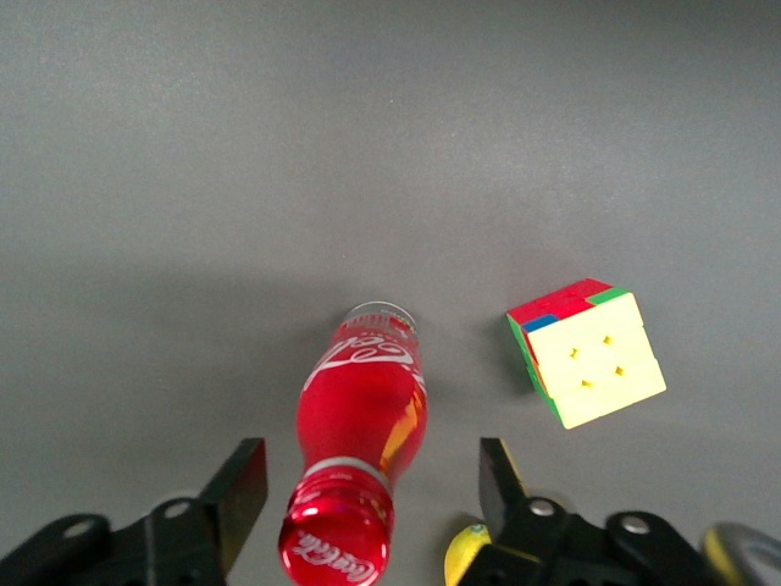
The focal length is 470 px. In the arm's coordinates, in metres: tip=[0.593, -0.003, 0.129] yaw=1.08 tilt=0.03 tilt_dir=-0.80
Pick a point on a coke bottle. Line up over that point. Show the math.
Coke bottle: pixel (361, 408)
Going straight down, the gripper lands at: (366, 455)
Offset right in the picture ~ -0.002 m
Offset up in the picture ~ 0.014 m
Picture right, in the arm's axes = (cos(yaw), sin(yaw)) = (cos(1.08), sin(1.08)) = (0.471, 0.882)
Picture up, in the arm's axes = (-sin(yaw), cos(yaw)) = (-0.882, 0.471)
Move = offset right * picture right + offset up * picture up = -0.002 * (0.471, 0.882) + 0.014 * (-0.882, 0.471) = (-0.013, 0.005) m
New position = tip + move = (0.593, -0.003) + (-0.013, 0.005) = (0.580, 0.002) m
Distance to move = sqrt((-0.013)**2 + 0.005**2) = 0.014 m
Lined up before the move (within 0.02 m)? 0.014 < 0.02, so yes
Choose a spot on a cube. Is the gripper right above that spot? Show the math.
Cube: pixel (592, 365)
Going straight down, the gripper lands at: (366, 455)
Offset right in the picture ~ 0.109 m
Offset up in the picture ~ 0.000 m
Picture right, in the arm's axes = (cos(yaw), sin(yaw)) = (cos(1.08), sin(1.08)) = (0.471, 0.882)
Picture up, in the arm's axes = (-sin(yaw), cos(yaw)) = (-0.882, 0.471)
Move = offset right * picture right + offset up * picture up = 0.109 * (0.471, 0.882) + 0.000 * (-0.882, 0.471) = (0.051, 0.096) m
New position = tip + move = (0.593, -0.003) + (0.051, 0.096) = (0.644, 0.093) m
Distance to move = sqrt(0.051**2 + 0.096**2) = 0.109 m
Lined up (within 0.02 m)? 0.109 >= 0.02, so no
